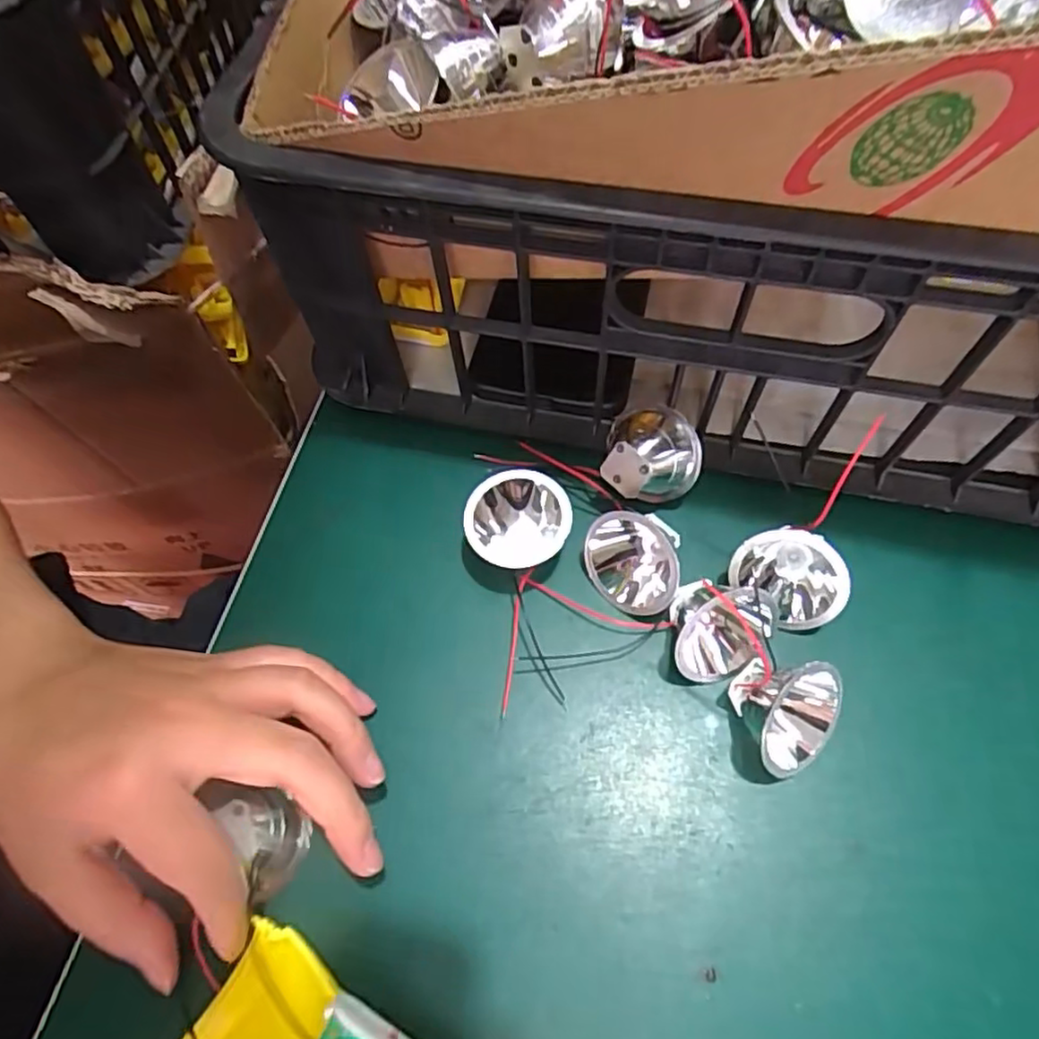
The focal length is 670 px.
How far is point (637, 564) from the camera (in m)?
0.26
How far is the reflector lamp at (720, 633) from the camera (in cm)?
26.6
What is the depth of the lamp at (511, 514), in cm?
29.2
